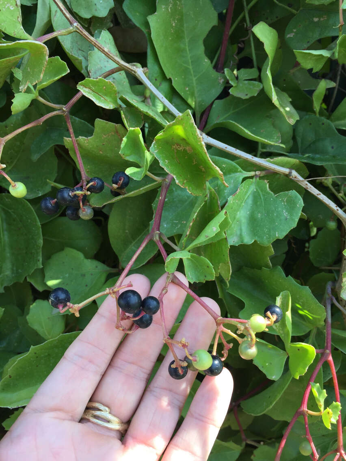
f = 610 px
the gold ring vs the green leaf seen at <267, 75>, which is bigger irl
The green leaf.
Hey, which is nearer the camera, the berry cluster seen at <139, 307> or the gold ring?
The berry cluster.
